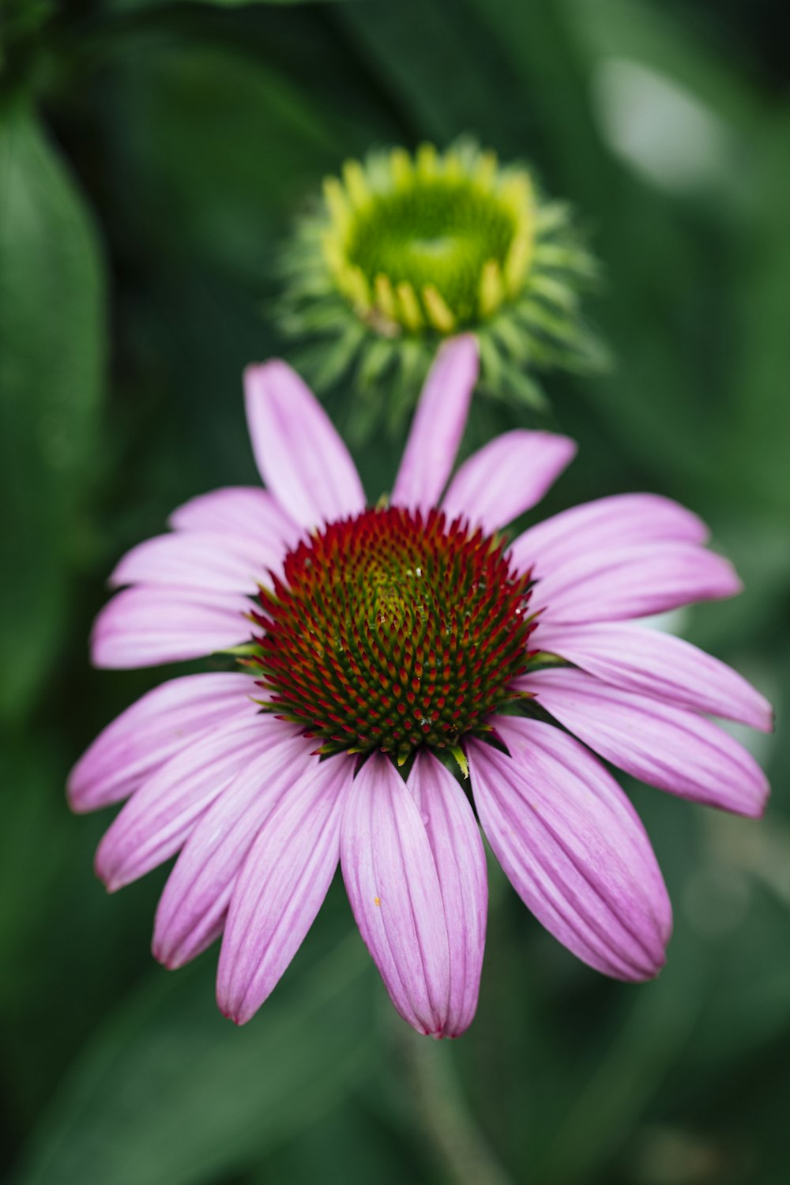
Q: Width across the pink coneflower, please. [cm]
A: 8.5 centimetres
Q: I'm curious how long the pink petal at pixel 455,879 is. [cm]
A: 3.2 centimetres
